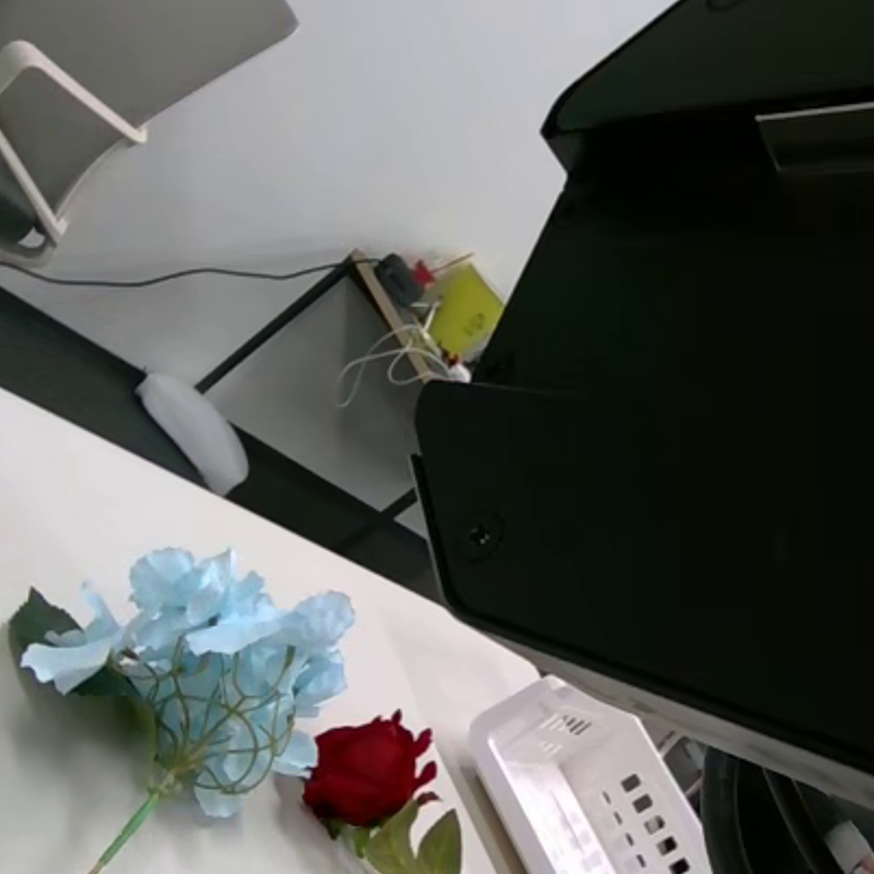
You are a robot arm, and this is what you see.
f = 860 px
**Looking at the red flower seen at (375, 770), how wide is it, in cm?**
Something like 6.9 centimetres.

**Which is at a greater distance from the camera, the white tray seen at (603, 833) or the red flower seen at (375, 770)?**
The white tray is deeper.

